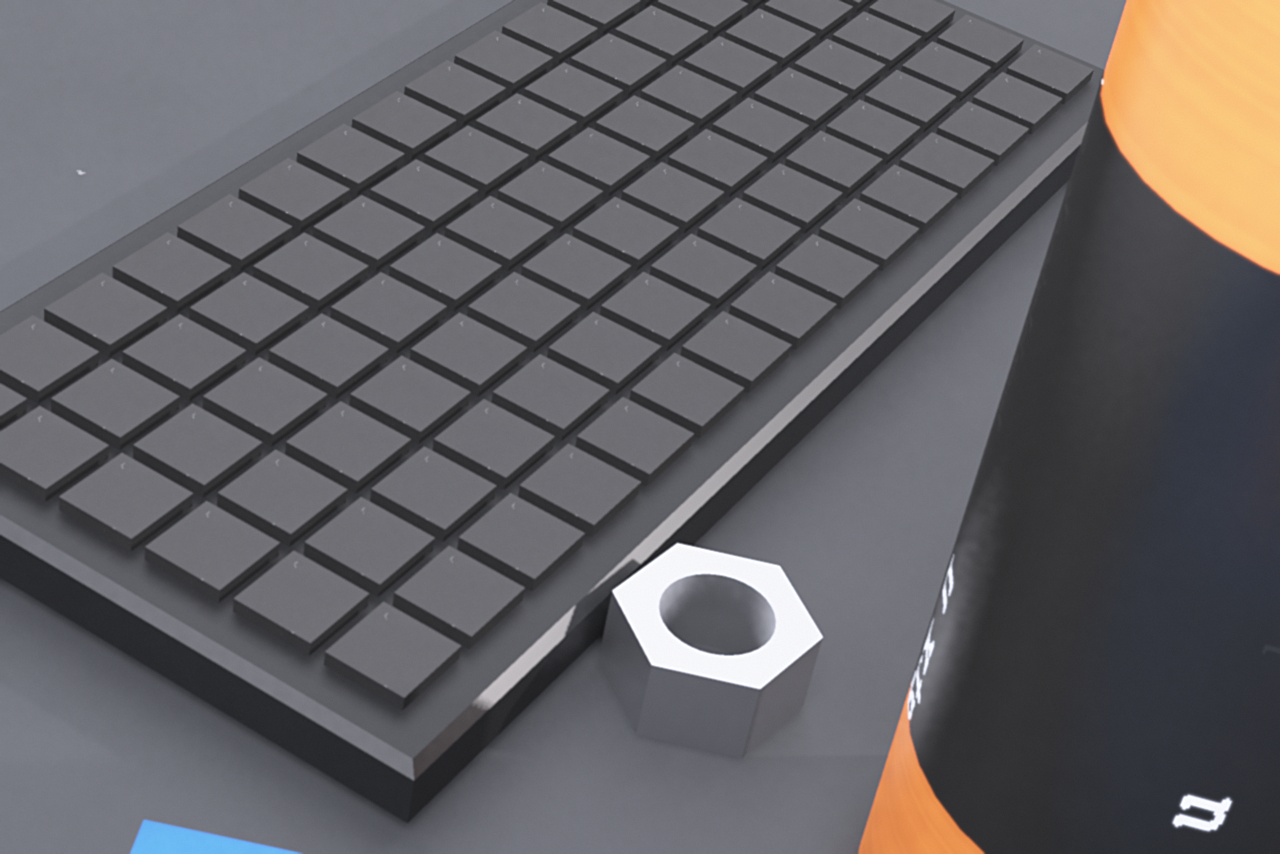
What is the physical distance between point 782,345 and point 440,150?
8.9cm

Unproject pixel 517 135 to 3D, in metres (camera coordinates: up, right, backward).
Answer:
(0.063, -0.026, -0.544)

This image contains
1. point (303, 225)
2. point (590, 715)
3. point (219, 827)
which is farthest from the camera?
point (303, 225)

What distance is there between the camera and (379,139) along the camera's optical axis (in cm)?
53.7

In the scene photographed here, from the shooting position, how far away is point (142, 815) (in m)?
0.40

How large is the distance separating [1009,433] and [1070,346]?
2.3 centimetres

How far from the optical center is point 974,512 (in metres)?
0.36

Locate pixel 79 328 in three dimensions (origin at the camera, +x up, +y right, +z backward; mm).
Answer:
(18, -104, -468)

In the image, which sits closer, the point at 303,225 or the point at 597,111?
the point at 303,225

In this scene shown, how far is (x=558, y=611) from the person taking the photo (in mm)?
433

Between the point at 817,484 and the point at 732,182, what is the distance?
82mm

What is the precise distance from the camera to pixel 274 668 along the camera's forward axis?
411 millimetres

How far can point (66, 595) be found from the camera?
0.43m

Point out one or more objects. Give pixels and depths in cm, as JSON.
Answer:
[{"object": "nut", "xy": [722, 619], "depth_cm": 44.8}]

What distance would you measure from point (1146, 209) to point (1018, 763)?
0.290 feet

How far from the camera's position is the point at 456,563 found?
1.422 feet

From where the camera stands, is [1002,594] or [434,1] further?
[434,1]

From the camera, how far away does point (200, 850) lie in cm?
29.9
